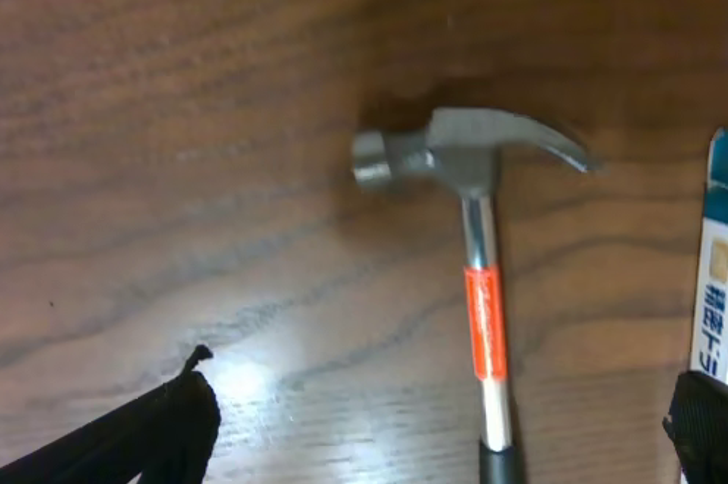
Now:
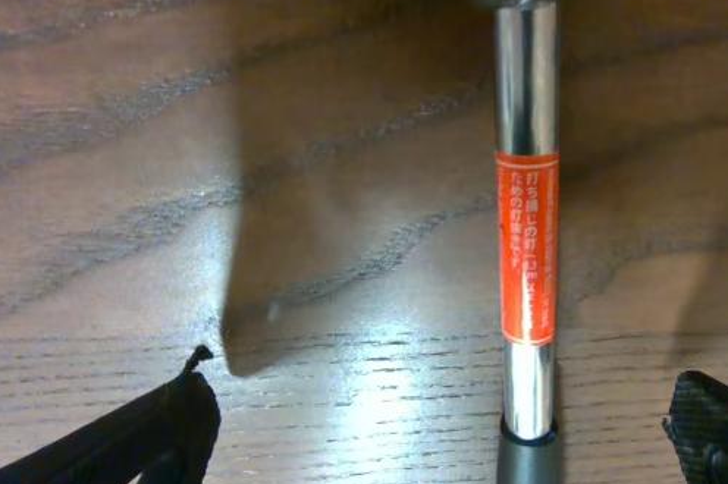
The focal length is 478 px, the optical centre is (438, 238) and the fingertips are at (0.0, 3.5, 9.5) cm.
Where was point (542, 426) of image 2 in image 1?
[506, 440]
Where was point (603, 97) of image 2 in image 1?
[521, 234]
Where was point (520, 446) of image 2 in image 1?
[492, 455]
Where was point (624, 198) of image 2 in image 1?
[543, 290]
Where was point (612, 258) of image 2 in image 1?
[541, 328]
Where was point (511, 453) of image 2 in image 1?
[487, 461]
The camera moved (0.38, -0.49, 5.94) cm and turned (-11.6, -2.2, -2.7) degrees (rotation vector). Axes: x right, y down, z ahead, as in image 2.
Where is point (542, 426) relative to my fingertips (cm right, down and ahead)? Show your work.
In image 1: (506, 440)
Lens distortion: small
With the camera's turn undone = (506, 440) rotated by (11.6, 2.2, 2.7) degrees = (513, 338)
Disparity in y = 338 - 426 = -88 px
Pixels from centre = 338 - 238 = 100 px
Depth = (focal length × move down - pixels from centre × move ahead) / disparity = (478 × (-0.49) - 100 × 5.94) / (-88) = (-234.22 - 594) / (-88) = -828.22 / (-88) = 9.4 cm
Right of the camera = (x - centre x) × depth / focal length = (542 - 438) × 9.4 / 478 = 2.0 cm
Down from the camera = (y - centre y) × depth / focal length = (426 - 238) × 9.4 / 478 = 3.7 cm
Offset = (right, down, depth) - fingertips = (2.0, 3.7, 9.4) - (0.0, 3.5, 9.5) = (2.0, 0.2, -0.1) cm
If I closed now, would that point be between the fingertips? maybe
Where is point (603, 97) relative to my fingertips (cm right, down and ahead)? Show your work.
In image 1: (521, 234)
Lens distortion: small
With the camera's turn undone = (521, 234) rotated by (11.6, 2.2, 2.7) degrees = (545, 140)
Disparity in x = 545 - 603 = -58 px
Pixels from centre = 545 - 438 = 107 px
Depth = (focal length × move right - pixels from centre × move ahead) / disparity = (478 × 0.38 - 107 × 5.94) / (-58) = (181.64 - 635.58) / (-58) = -453.94 / (-58) = 7.8 cm
Right of the camera = (x - centre x) × depth / focal length = (603 - 438) × 7.8 / 478 = 2.7 cm
Down from the camera = (y - centre y) × depth / focal length = (97 - 238) × 7.8 / 478 = -2.3 cm
Offset = (right, down, depth) - fingertips = (2.7, -2.3, 7.8) - (0.0, 3.5, 9.5) = (2.7, -5.8, -1.7) cm
If I closed now, would that point be between the fingertips? no
